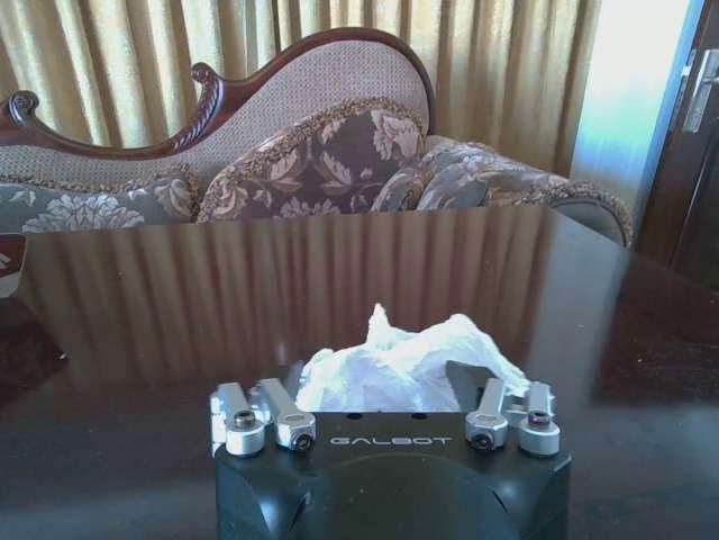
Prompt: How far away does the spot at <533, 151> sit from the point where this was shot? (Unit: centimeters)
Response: 232.0 cm

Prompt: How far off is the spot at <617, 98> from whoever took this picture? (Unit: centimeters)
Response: 166.2 cm

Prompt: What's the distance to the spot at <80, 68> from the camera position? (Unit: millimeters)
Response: 1804 mm

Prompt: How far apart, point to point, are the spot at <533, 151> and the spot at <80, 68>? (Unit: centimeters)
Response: 215.4 cm

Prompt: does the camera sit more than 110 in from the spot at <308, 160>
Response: nope

